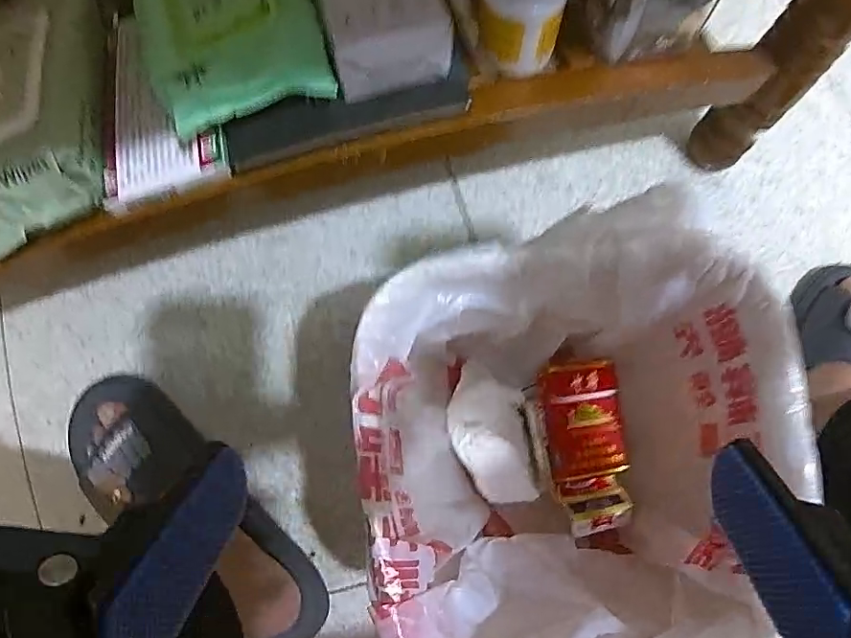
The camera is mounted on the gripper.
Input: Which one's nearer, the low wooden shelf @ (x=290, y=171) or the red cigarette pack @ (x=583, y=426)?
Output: the low wooden shelf
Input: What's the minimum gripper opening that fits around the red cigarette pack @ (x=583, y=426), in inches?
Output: approx. 2.5 inches
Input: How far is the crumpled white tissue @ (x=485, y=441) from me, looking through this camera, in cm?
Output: approx. 40.6 centimetres
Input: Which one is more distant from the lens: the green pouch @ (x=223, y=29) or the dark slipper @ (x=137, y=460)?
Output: the dark slipper
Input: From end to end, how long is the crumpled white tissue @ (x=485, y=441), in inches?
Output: approx. 4.2 inches
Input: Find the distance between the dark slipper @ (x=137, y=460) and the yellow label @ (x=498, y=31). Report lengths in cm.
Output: approx. 39.8 centimetres
